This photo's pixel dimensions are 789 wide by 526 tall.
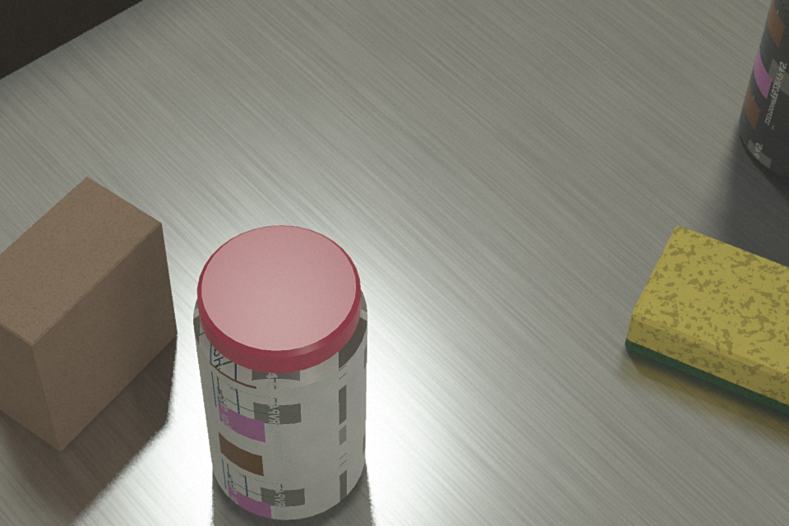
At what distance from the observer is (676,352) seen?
798 mm

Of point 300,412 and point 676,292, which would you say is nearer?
point 300,412

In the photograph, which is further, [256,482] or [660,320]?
[660,320]

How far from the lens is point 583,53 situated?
93.6 cm

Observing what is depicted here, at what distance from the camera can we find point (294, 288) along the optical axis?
668mm

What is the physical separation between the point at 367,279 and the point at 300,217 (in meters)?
0.052

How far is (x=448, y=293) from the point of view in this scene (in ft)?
2.735

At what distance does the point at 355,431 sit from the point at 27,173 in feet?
0.854

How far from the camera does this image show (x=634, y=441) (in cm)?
78.4

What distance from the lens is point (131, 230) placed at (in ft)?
2.432

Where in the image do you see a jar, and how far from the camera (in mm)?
(283, 370), 657 mm

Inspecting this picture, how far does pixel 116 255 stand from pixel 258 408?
10.8cm

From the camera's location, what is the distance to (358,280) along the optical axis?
67.2 cm

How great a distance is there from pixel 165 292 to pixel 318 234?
0.126m

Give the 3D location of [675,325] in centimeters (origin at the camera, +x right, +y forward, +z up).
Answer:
(13.3, 79.0, -3.0)

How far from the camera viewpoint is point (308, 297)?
665 millimetres

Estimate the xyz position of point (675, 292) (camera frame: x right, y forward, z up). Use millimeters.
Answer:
(135, 802, -14)

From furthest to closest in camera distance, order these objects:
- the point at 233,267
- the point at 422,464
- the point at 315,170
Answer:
1. the point at 315,170
2. the point at 422,464
3. the point at 233,267
